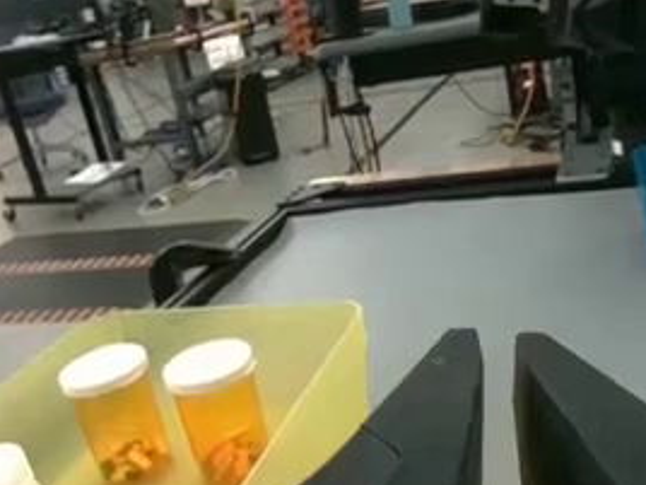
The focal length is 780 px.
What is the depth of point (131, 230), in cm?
335.2
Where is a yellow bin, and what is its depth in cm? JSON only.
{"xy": [307, 339], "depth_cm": 48.9}
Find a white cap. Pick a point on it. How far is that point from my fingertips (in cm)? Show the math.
Where the fingertips would meet: at (501, 364), depth ~ 11.0 cm
White cap: at (206, 367), depth ~ 43.5 cm
Ahead = object depth - fingertip depth = 43.5 - 11.0 = 32.5 cm
Right of the fingertips ~ -13.4 cm
Down from the fingertips ~ 5.9 cm
Distance = sqrt(ahead**2 + right**2 + down**2) = sqrt(32.5**2 + (-13.4)**2 + 5.9**2) = 35.6 cm
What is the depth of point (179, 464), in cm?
45.8
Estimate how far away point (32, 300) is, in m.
2.876
